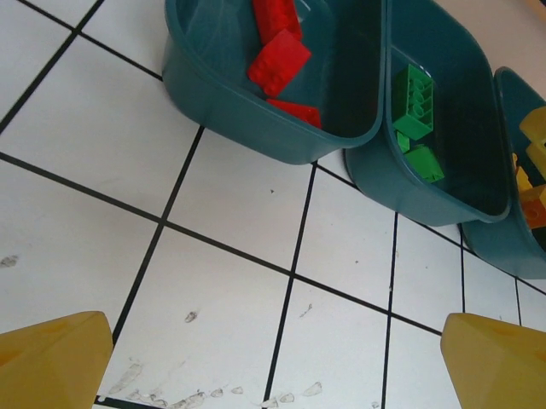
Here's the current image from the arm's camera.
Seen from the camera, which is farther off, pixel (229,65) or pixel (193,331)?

Pixel (229,65).

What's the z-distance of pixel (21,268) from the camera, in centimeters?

17.0 centimeters.

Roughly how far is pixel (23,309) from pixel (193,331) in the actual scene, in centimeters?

8.7 centimeters.

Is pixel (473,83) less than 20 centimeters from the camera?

No.

